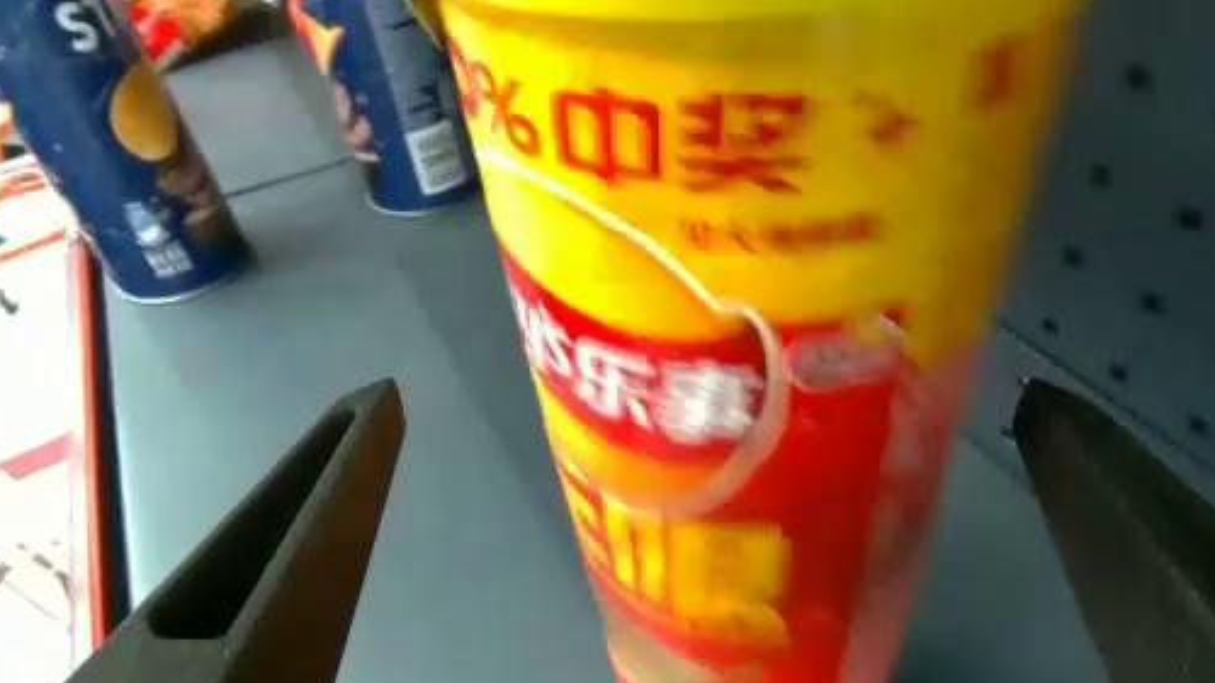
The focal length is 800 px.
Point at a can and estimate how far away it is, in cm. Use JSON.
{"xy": [54, 49], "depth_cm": 30.7}
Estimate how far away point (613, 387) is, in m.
0.09
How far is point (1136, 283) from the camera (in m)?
0.22
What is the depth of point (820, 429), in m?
0.09
